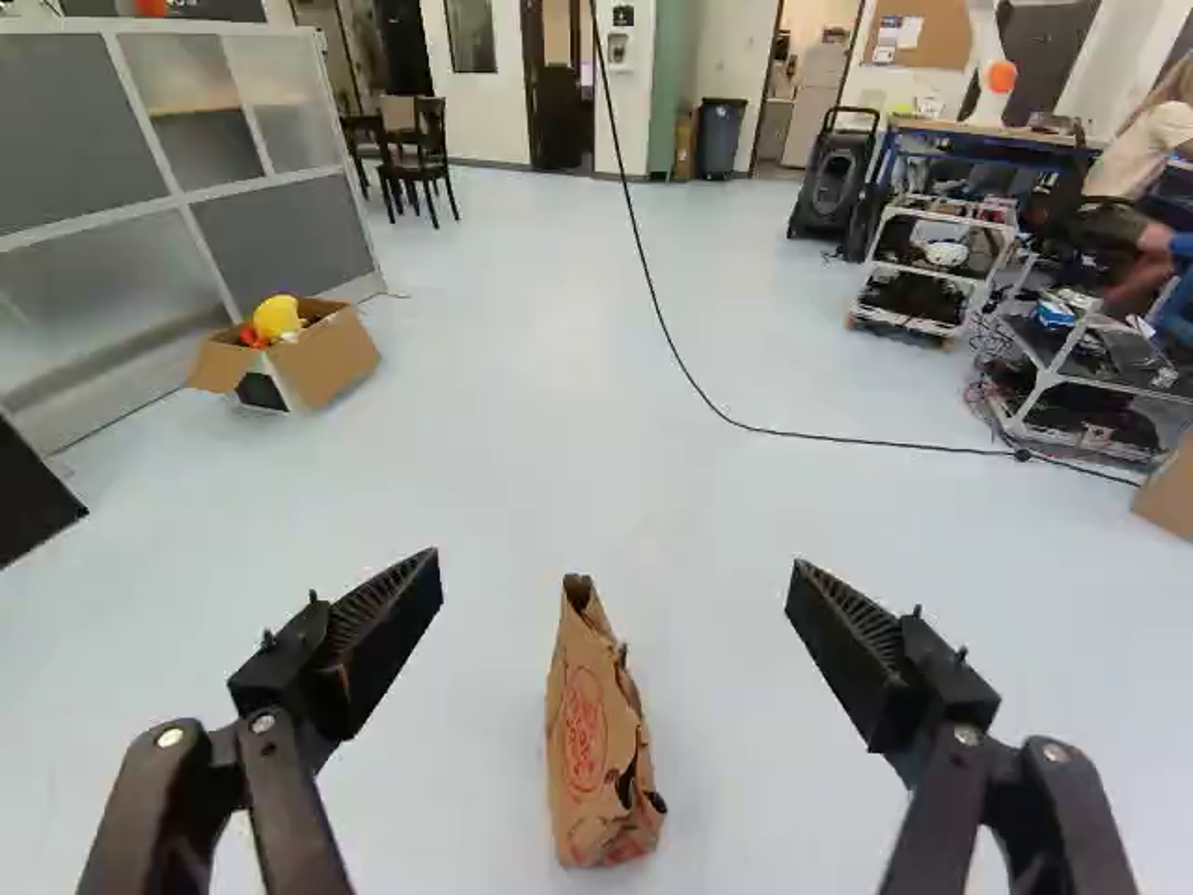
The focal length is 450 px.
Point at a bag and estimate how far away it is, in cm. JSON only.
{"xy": [606, 806], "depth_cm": 61.0}
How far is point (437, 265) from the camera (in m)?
3.308
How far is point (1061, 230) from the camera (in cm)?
245.6
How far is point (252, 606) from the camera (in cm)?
115.0
